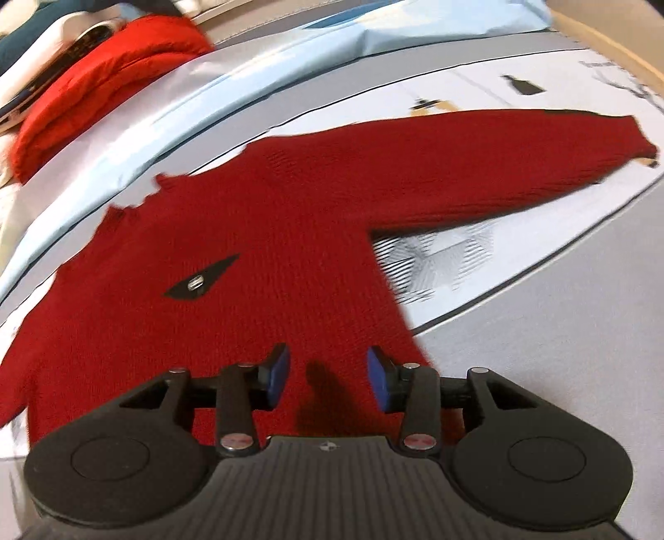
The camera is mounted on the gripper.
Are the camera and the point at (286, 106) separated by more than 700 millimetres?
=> No
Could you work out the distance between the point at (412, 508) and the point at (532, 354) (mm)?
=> 174 millimetres
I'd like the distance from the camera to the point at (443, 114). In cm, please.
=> 29.3 centimetres
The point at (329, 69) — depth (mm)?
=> 437 millimetres
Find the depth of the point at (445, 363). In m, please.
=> 0.182 metres
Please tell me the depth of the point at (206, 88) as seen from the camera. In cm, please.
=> 50.0 centimetres
